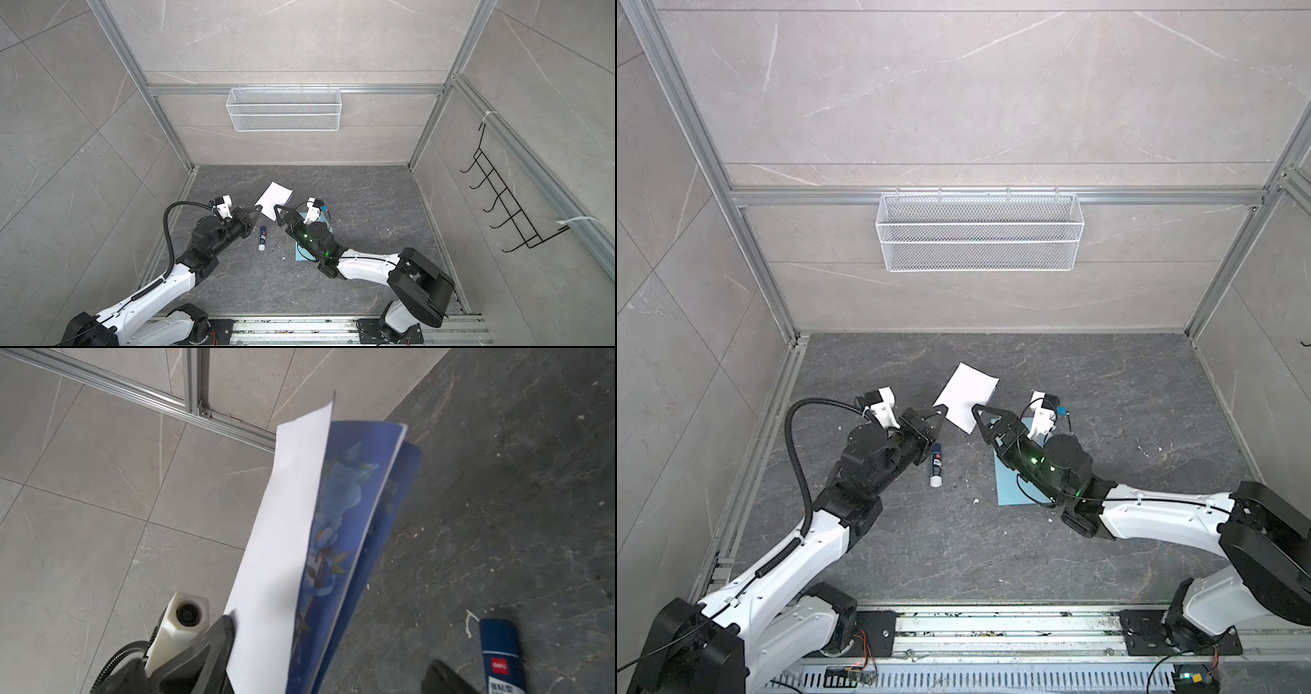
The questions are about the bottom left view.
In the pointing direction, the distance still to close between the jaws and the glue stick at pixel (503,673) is 0.081 m.
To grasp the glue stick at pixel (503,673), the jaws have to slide right.
